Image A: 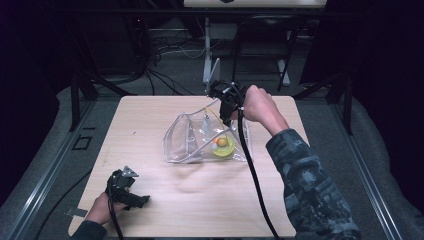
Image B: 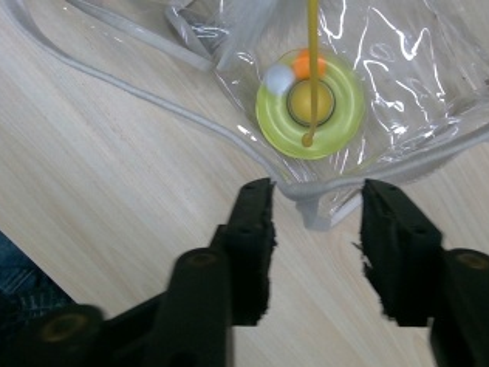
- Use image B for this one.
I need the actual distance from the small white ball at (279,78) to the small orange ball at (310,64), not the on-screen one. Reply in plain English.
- ~2.6 cm
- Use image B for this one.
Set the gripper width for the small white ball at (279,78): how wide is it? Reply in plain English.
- About 2.3 cm, judging by the image.
